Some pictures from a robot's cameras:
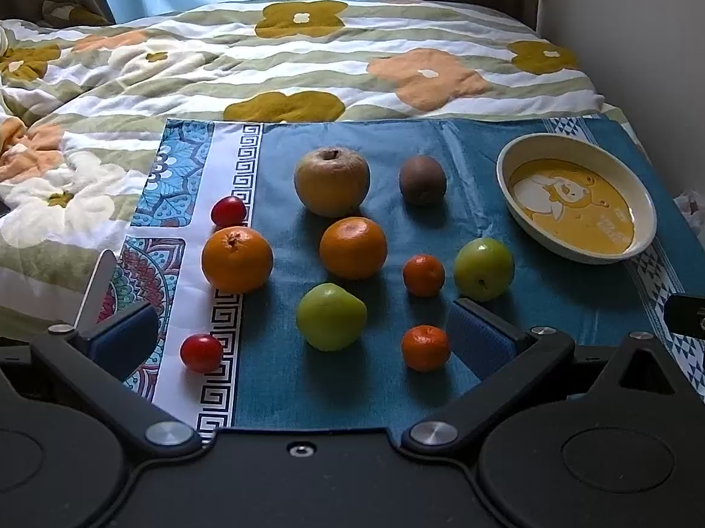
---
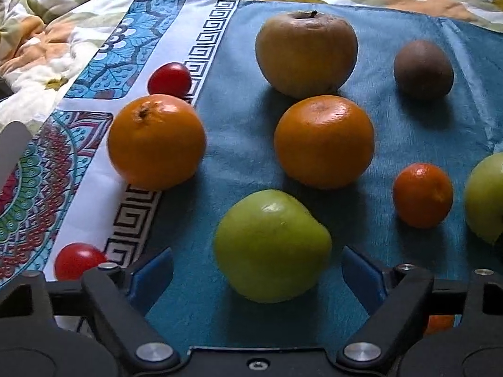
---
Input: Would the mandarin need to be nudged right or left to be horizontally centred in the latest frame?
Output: left
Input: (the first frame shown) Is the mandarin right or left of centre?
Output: left
